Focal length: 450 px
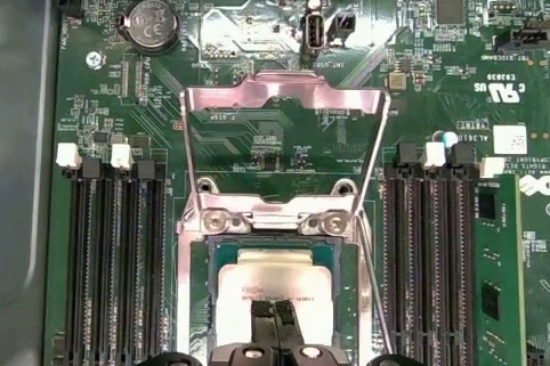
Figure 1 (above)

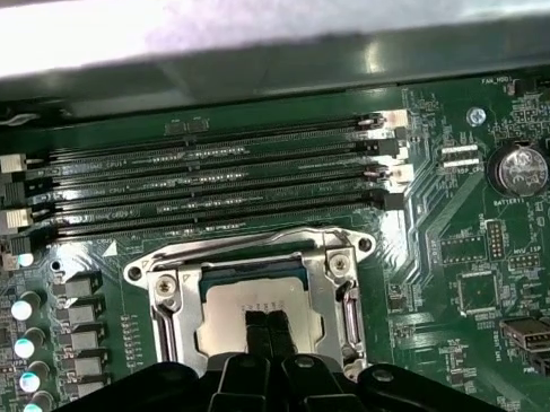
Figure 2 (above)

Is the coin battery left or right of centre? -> Right.
